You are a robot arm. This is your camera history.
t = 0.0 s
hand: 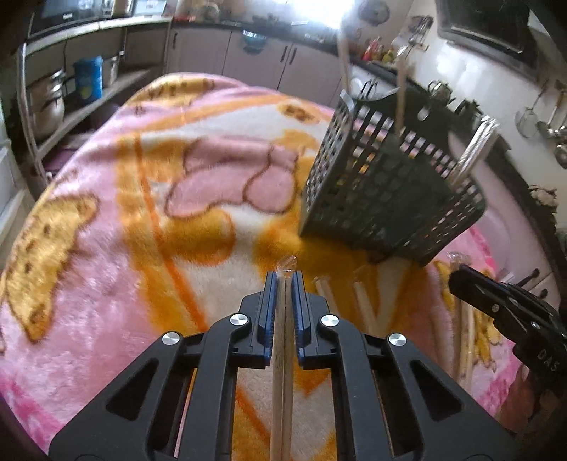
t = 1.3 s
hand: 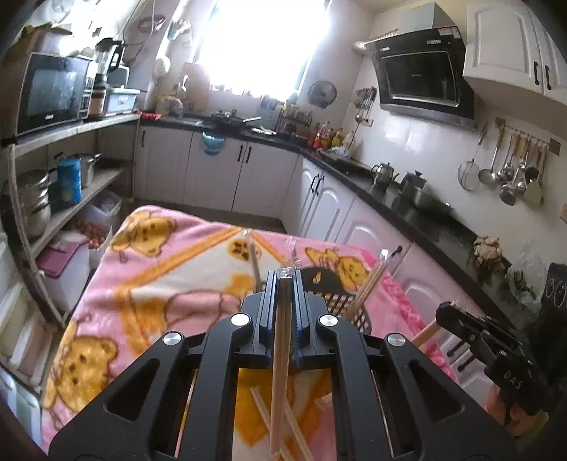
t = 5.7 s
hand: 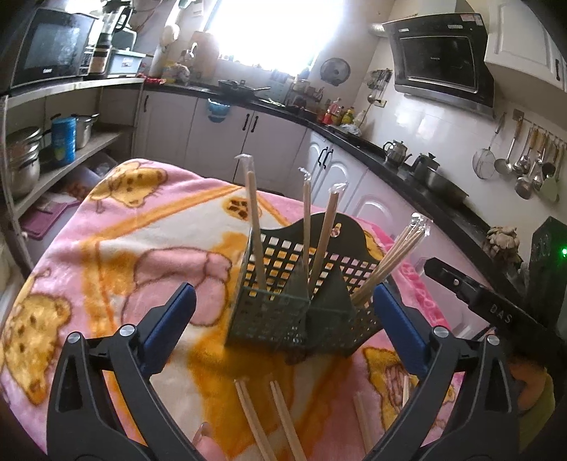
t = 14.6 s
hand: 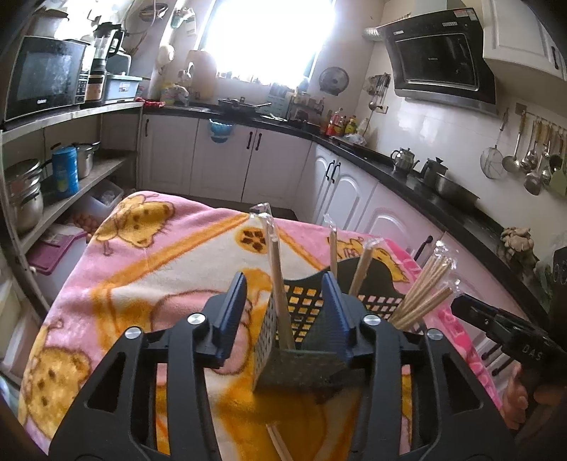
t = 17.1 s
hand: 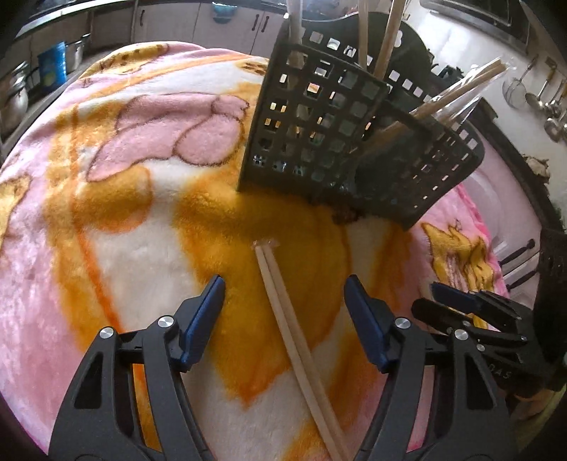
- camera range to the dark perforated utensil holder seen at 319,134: 125 mm
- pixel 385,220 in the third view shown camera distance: 731 mm
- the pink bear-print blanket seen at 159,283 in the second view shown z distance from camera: 366 mm
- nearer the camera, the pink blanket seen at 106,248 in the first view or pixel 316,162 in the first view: the pink blanket seen at 106,248 in the first view
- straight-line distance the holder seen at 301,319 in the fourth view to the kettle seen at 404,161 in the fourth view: 1055 mm
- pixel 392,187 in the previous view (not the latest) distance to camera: 739 mm
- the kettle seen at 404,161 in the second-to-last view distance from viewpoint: 976 mm
